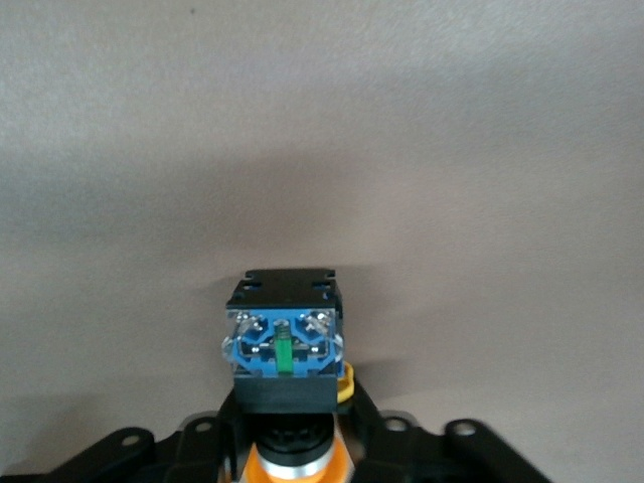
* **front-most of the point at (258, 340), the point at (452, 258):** The point at (258, 340).
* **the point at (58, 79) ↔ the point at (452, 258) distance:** 13.9 cm.
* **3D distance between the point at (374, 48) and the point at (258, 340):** 9.4 cm.
